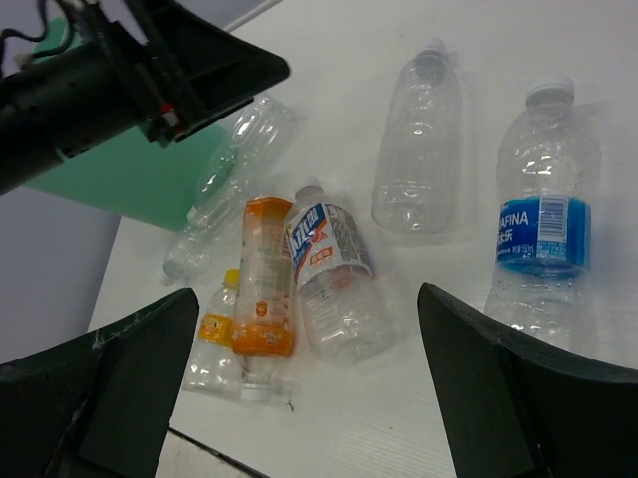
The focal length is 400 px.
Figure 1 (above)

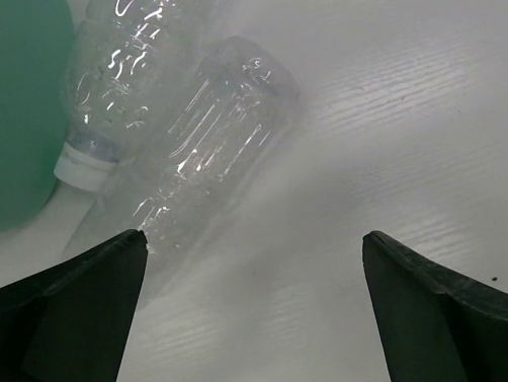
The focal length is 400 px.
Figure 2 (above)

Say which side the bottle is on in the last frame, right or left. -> Left
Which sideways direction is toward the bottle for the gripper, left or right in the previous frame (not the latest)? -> Right
